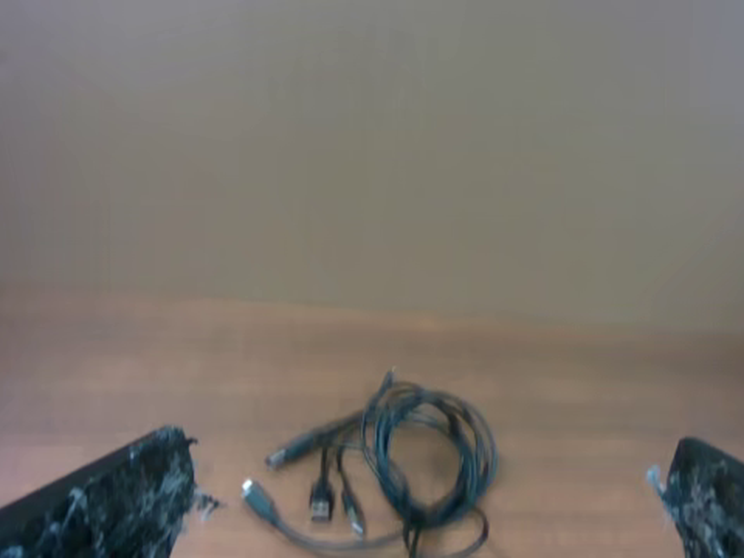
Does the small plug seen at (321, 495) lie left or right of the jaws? Confirmed: left.
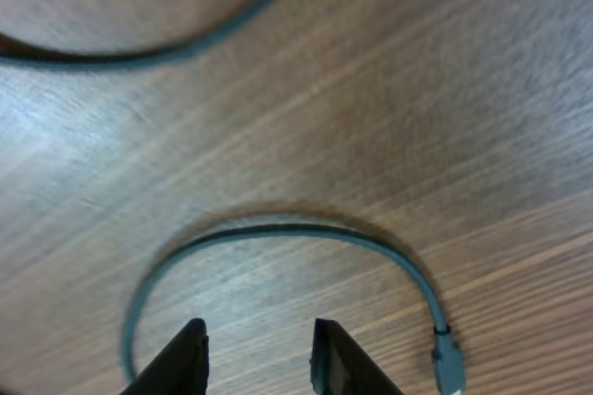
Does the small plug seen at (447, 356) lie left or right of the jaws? Confirmed: right.
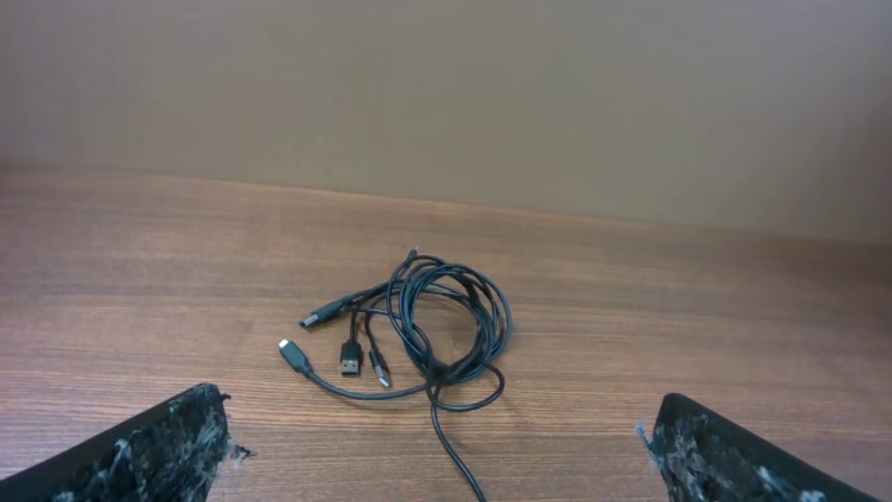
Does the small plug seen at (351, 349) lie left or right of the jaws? Confirmed: left.
